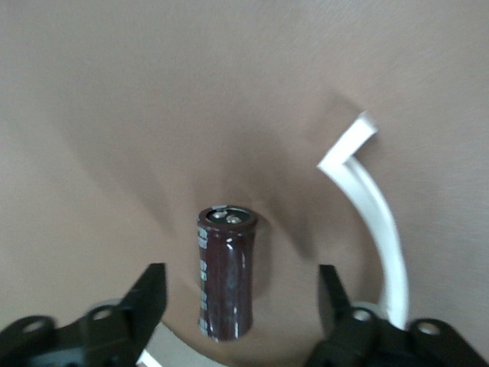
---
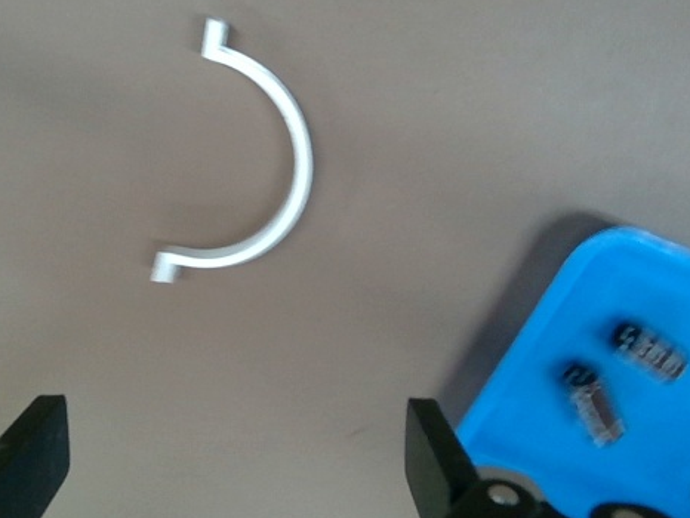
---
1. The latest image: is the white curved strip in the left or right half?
left
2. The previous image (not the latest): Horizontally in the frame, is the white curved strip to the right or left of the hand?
right
